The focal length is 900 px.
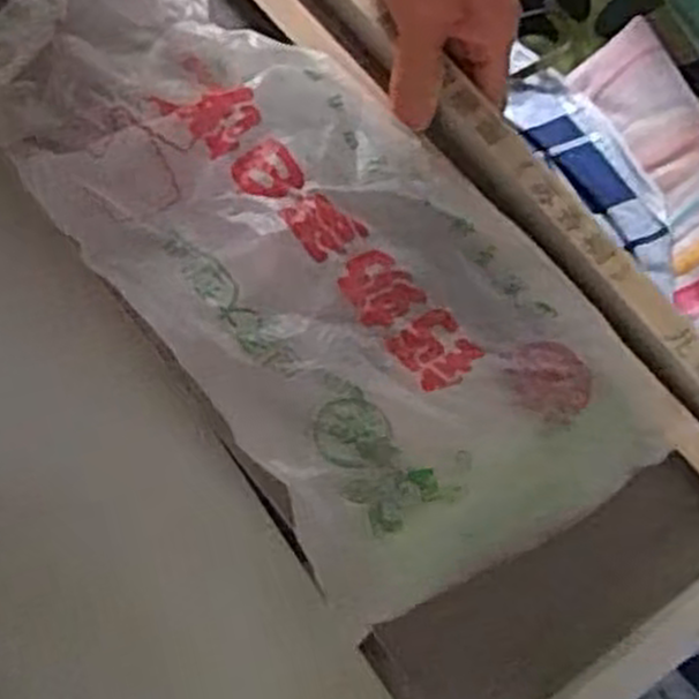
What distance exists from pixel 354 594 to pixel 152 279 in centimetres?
17.0

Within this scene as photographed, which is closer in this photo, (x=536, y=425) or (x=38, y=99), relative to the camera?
(x=536, y=425)

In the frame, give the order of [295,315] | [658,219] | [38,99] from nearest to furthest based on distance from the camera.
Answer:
[295,315]
[38,99]
[658,219]

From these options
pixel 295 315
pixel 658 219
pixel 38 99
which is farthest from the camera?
pixel 658 219

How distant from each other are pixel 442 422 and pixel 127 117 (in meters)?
0.227

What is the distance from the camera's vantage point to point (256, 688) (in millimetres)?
411

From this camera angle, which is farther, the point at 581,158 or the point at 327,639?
the point at 581,158

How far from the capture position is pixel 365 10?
19.55 inches

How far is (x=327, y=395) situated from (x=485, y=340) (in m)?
0.077

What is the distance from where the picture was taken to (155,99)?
1.487ft

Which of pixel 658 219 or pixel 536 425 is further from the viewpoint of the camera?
pixel 658 219

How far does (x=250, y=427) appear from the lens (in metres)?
0.395

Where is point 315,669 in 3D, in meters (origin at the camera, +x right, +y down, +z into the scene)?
(-0.016, 0.154, 0.425)

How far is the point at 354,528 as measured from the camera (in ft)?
1.296

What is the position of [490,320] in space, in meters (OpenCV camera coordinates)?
(0.061, -0.012, 0.422)

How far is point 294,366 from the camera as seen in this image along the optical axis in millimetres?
392

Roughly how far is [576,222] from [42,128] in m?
0.271

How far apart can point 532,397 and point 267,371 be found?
0.114 m

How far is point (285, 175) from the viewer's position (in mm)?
435

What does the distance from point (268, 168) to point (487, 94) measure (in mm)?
128

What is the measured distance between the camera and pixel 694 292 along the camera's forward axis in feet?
1.761

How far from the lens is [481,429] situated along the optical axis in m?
0.394

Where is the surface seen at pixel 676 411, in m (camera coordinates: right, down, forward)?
(0.152, 0.031, 0.455)
